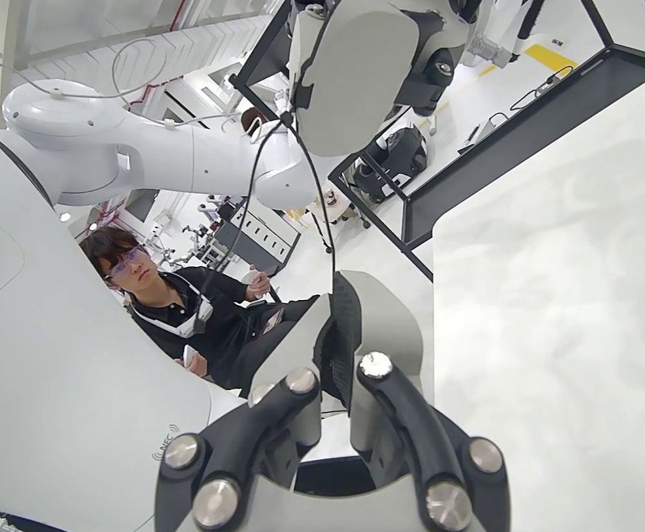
What is the depth separation between the spot at pixel column 161, row 411 and the spot at pixel column 125, row 262, the farther of the two?
(A) 57.7 centimetres (B) 122.5 centimetres

A

What is the depth separation between the spot at pixel column 288, row 417 and the spot at pixel column 36, row 84, the farther of the two?
(A) 17.7 centimetres (B) 27.6 centimetres (C) 43.0 centimetres

B

What is the depth separation between the spot at pixel column 364, row 327 and the spot at pixel column 20, row 113, the farther of the two?
(A) 36.0 centimetres (B) 52.0 centimetres (C) 24.9 centimetres

C

